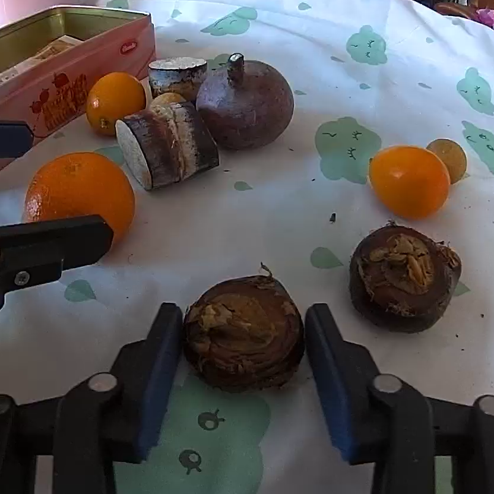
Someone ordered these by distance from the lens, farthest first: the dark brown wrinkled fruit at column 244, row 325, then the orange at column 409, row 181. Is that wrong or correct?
wrong
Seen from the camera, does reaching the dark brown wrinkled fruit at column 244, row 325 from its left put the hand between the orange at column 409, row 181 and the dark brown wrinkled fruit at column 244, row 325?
no
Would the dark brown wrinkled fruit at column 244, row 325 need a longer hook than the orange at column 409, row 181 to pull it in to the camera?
no
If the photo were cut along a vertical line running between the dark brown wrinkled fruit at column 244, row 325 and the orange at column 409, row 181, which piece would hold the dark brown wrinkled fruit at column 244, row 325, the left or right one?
left
